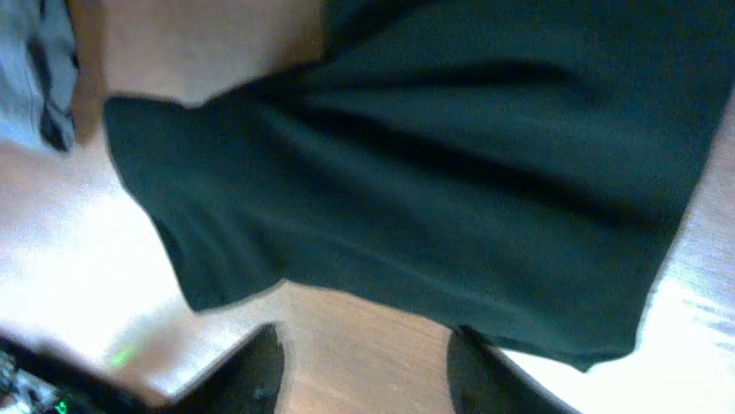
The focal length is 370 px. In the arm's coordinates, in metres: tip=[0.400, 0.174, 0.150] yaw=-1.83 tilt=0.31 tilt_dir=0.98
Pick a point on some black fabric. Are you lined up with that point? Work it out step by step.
Black fabric: at (448, 174)
Where the gripper would land: (429, 199)
Error right in the image: about 0.009 m
Error up in the image: about 0.014 m
Image right, in the arm's axes = (cos(yaw), sin(yaw)) = (cos(-1.83), sin(-1.83)) = (-0.256, -0.967)
Image up, in the arm's axes = (-sin(yaw), cos(yaw)) = (0.967, -0.256)
Move = error right * image right + error up * image up = 0.009 * (-0.256, -0.967) + 0.014 * (0.967, -0.256) = (0.011, -0.012) m
New position = tip + move = (0.400, 0.174) + (0.011, -0.012) = (0.411, 0.162) m
Length of the move = sqrt(0.011^2 + (-0.012)^2) = 0.016 m
Lined up (within 0.02 m)? 0.016 < 0.02, so yes
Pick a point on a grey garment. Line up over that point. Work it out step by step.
Grey garment: at (37, 35)
Where the gripper would land: (429, 199)
Error right in the image: about -0.278 m
Error up in the image: about 0.092 m
Image right, in the arm's axes = (cos(yaw), sin(yaw)) = (cos(-1.83), sin(-1.83)) = (-0.256, -0.967)
Image up, in the arm's axes = (-sin(yaw), cos(yaw)) = (0.967, -0.256)
Move = error right * image right + error up * image up = -0.278 * (-0.256, -0.967) + 0.092 * (0.967, -0.256) = (0.160, 0.245) m
New position = tip + move = (0.400, 0.174) + (0.160, 0.245) = (0.560, 0.419) m
Length of the move = sqrt(0.160^2 + 0.245^2) = 0.293 m
Lined up before moving (within 0.02 m)? 0.293 >= 0.02, so no
